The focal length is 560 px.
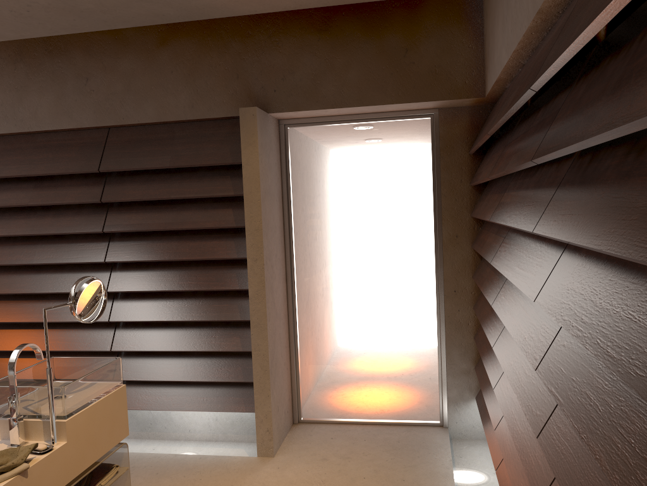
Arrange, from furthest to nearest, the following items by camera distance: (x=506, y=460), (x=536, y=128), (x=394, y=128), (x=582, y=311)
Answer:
(x=394, y=128) > (x=506, y=460) > (x=536, y=128) > (x=582, y=311)

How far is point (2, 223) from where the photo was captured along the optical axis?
145 inches

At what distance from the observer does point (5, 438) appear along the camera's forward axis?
6.91 feet

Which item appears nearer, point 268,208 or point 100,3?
point 100,3

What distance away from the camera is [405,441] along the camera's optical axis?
3380mm

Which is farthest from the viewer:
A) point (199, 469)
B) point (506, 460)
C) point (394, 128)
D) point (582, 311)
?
point (394, 128)

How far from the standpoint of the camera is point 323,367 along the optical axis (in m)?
3.70

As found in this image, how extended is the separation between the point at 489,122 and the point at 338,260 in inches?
52.5

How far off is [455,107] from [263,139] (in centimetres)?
119

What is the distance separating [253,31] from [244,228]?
1.18m

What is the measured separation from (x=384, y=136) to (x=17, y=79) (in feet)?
7.87

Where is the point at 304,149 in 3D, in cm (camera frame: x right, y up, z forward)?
(-12, 61, 362)

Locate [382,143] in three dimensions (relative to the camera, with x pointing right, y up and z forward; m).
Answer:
(0.37, 0.63, 3.53)

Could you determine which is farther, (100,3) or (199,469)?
(199,469)

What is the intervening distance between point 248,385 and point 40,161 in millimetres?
1961

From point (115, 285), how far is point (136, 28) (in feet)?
5.27

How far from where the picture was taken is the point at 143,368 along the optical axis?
141 inches

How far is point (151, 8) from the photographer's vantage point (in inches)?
115

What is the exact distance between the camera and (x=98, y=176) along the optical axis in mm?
3590

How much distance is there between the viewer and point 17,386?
209cm

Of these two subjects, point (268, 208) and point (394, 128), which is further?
point (394, 128)

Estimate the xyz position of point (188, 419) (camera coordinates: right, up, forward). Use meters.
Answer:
(-0.89, -1.16, 3.70)

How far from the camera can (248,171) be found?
314 cm
